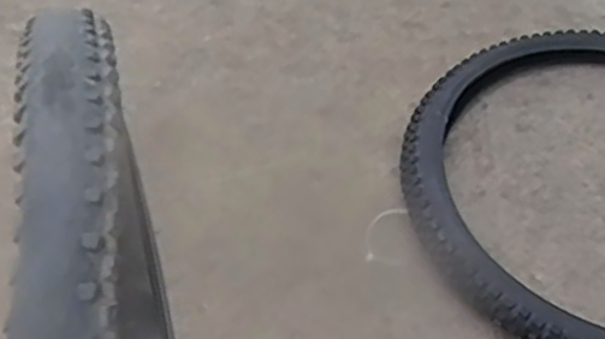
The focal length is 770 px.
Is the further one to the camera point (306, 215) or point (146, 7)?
point (146, 7)

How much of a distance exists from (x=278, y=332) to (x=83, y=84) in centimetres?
67.7

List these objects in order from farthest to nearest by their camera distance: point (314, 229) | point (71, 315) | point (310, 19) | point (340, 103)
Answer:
point (310, 19), point (340, 103), point (314, 229), point (71, 315)

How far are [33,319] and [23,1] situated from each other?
1382 millimetres

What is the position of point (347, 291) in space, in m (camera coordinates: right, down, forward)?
(0.062, 0.167, 1.049)

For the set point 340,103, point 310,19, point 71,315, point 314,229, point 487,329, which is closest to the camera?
point 71,315

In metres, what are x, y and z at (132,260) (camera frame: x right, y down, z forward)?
(-0.073, 0.039, 0.343)

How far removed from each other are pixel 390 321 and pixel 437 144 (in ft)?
0.972

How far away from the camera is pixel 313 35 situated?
146.2 cm

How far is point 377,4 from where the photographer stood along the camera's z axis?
1519 mm

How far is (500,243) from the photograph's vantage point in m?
1.104

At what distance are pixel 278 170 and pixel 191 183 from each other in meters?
0.135

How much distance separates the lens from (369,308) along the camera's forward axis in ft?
3.400

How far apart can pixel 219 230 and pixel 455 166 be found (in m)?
0.382

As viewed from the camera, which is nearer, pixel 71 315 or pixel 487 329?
pixel 71 315

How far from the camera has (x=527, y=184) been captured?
3.901 feet

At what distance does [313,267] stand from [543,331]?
0.320 m

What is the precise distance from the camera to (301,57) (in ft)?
4.632

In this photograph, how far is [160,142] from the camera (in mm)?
1303

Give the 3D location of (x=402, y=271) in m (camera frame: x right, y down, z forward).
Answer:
(0.141, 0.143, 1.071)

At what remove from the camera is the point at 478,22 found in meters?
1.484

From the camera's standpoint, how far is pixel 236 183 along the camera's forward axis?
1.177 m

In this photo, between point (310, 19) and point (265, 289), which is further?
point (310, 19)
